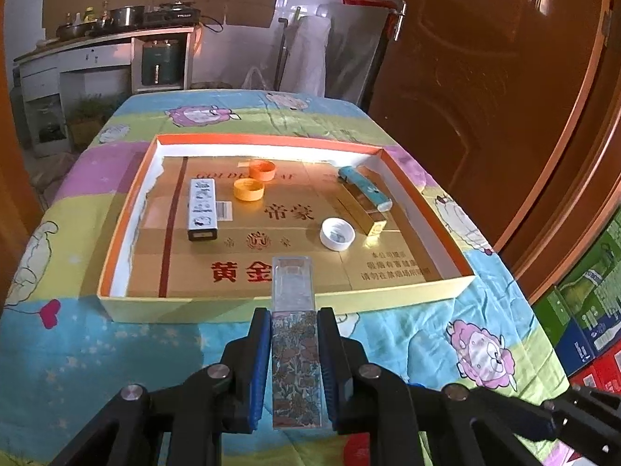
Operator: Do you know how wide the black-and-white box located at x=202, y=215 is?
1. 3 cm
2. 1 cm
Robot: 1.
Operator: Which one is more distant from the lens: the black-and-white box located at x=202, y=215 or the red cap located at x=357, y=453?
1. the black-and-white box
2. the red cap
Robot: 1.
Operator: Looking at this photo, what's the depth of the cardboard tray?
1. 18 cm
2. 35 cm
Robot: 1.
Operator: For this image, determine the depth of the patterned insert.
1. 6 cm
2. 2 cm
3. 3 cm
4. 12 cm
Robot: 4.
